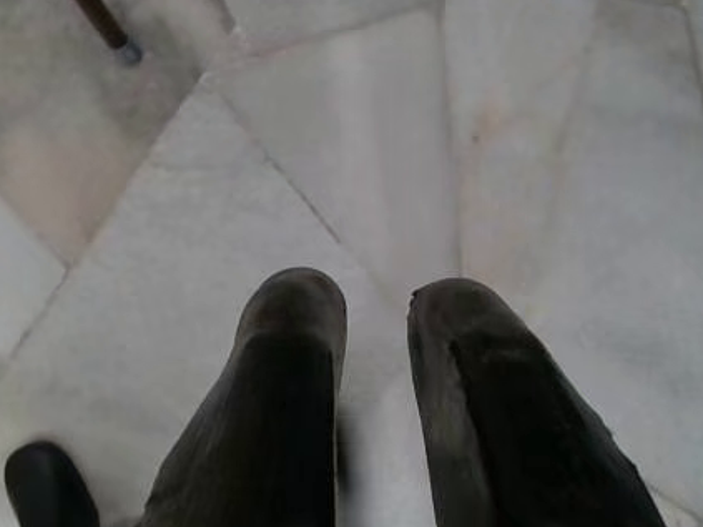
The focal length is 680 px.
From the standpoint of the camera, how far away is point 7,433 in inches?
26.07

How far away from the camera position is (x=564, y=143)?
665mm

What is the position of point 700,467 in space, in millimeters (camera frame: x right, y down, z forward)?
(334, 196, 645)

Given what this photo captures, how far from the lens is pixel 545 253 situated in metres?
0.659

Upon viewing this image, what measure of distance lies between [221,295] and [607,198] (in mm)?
392

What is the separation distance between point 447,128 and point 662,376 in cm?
31.9

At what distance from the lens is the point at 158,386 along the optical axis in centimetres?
65.8

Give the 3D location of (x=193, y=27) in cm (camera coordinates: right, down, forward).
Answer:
(-16.2, -24.1, 67.8)

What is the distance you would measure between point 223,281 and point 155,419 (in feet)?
0.499

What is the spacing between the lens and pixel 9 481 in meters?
0.643

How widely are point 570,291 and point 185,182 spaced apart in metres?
0.397

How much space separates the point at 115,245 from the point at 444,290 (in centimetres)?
62.6

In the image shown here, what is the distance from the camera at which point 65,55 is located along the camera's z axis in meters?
0.680

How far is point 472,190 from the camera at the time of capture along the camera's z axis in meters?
0.663

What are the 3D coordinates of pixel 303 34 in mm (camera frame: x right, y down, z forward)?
(-50, -233, 675)

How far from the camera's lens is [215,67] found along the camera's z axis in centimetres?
67.4

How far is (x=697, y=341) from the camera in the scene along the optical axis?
653 millimetres

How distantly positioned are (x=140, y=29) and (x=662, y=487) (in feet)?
2.262
